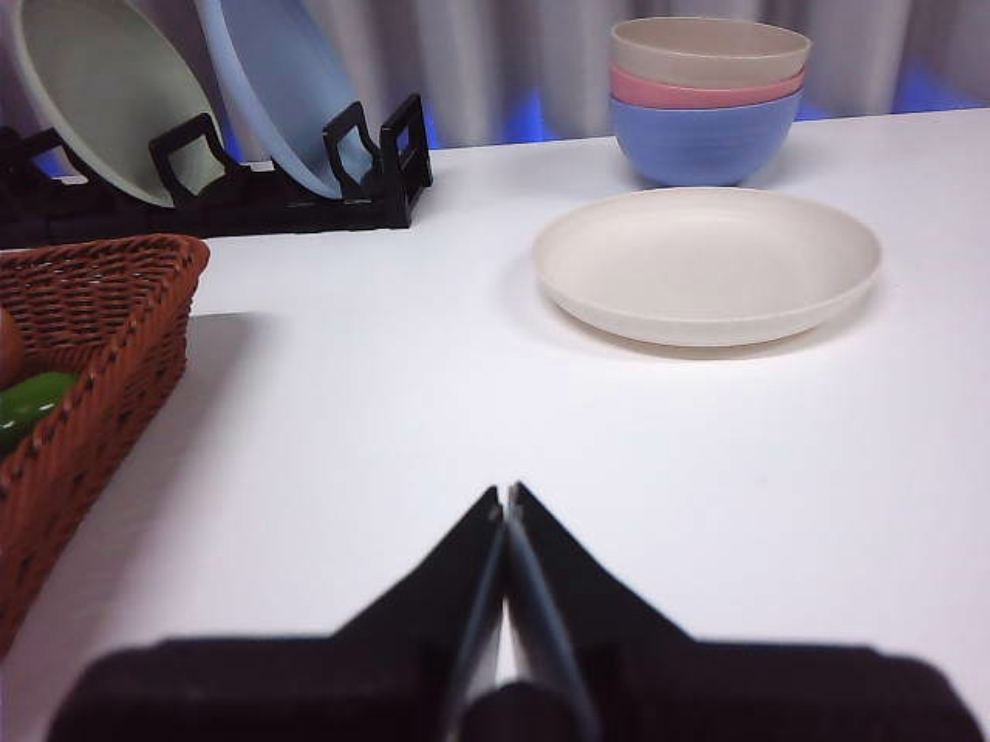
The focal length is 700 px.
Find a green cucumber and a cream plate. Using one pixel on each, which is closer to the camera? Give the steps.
Green cucumber: at (30, 404), depth ≈ 29.9 cm
Cream plate: at (709, 265), depth ≈ 44.0 cm
Depths: 29.9 < 44.0
Closer: green cucumber
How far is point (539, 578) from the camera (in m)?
0.09
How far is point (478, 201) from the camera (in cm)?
59.5
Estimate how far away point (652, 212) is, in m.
0.49
